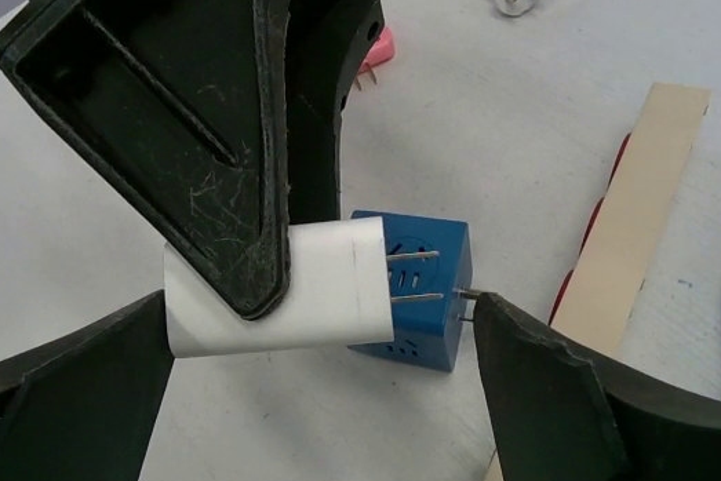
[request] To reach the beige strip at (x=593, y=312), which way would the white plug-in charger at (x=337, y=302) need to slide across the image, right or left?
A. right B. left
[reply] A.
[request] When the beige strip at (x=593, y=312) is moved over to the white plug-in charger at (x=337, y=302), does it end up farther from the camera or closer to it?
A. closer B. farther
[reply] A.
